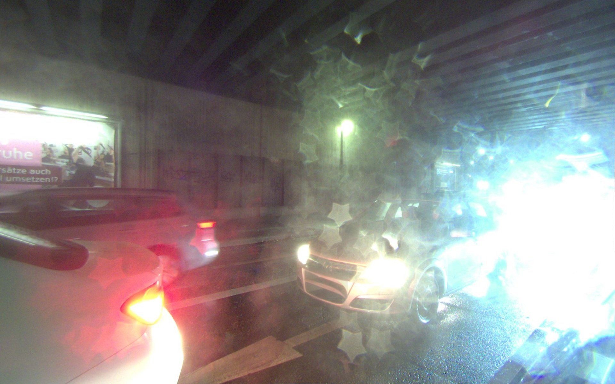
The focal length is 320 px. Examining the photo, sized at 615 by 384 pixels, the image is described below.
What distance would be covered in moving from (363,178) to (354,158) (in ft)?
4.13

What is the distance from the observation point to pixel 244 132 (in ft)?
41.7

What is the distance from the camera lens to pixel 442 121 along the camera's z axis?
1835 cm

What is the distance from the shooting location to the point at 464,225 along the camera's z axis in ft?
13.0

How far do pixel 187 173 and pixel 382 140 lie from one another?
480 inches

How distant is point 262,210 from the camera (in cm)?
1337

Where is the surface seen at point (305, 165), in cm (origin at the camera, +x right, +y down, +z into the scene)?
(8, -103, 1493)

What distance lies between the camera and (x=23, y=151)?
8.21 m

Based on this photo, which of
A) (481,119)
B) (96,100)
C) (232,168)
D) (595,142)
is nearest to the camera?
(96,100)

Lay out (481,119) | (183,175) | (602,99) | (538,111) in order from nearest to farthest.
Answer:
1. (183,175)
2. (602,99)
3. (538,111)
4. (481,119)

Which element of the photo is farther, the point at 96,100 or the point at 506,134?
the point at 506,134

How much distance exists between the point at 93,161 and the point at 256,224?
5.22m

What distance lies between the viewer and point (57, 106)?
8.74 meters

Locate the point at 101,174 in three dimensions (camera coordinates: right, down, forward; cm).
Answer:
(-596, -39, 937)

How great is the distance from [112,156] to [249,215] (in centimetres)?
528

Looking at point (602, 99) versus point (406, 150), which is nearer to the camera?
point (602, 99)

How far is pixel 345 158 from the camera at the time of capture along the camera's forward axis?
16.9 meters

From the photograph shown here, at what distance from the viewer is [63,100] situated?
8833 millimetres

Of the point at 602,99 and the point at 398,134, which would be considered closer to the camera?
the point at 602,99

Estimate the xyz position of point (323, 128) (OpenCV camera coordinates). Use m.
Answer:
(1.01, -2.83, 15.74)

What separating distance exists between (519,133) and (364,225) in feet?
72.7

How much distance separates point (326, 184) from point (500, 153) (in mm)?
76311

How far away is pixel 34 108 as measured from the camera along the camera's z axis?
8353 millimetres
